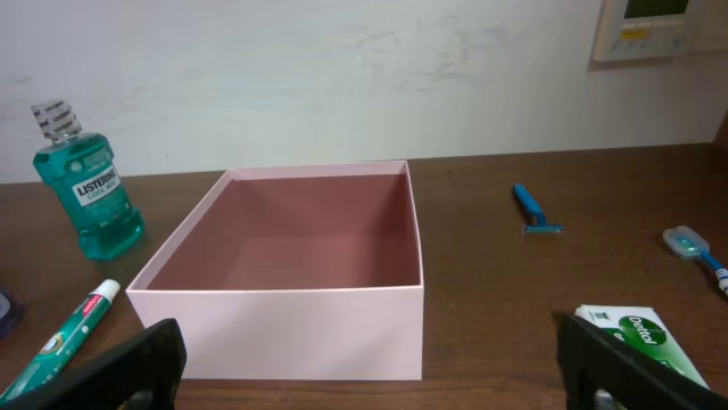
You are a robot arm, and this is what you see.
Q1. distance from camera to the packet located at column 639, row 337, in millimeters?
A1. Approx. 253 mm.

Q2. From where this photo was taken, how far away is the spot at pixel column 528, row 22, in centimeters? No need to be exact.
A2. Approx. 52 cm.

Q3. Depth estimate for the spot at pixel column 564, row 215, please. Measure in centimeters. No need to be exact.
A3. Approx. 44 cm.

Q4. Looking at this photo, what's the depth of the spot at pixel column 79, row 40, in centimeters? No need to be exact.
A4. Approx. 54 cm.

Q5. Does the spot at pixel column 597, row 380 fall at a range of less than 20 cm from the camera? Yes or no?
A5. Yes.

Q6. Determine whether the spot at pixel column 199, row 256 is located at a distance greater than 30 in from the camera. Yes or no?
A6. No.

